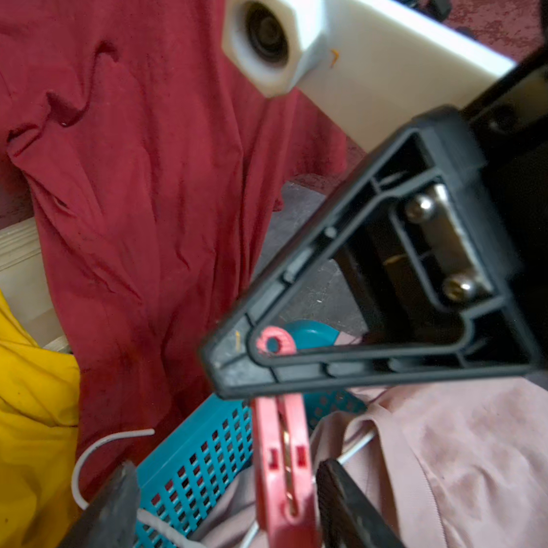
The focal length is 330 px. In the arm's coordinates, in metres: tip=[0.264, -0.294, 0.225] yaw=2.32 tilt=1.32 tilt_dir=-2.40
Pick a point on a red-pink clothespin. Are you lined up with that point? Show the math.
Red-pink clothespin: pixel (278, 416)
Where the gripper would land if lowered straight down: (228, 477)
Gap right in the image ≈ 0.011 m
Gap up in the image ≈ 0.005 m
Image right, in the arm's axes = (cos(yaw), sin(yaw)) = (cos(2.32), sin(2.32)) = (-0.681, 0.732)
Image up, in the arm's axes = (-sin(yaw), cos(yaw)) = (-0.732, -0.681)
Move = gap right × image right + gap up × image up = 0.011 × (-0.681, 0.732) + 0.005 × (-0.732, -0.681) = (-0.011, 0.005) m
Target = tip + move = (0.264, -0.294) + (-0.011, 0.005) = (0.253, -0.289) m
Length of the move = √((-0.011)² + 0.005²) = 0.012 m
Lined up (within 0.02 m)? 0.012 < 0.02, so yes
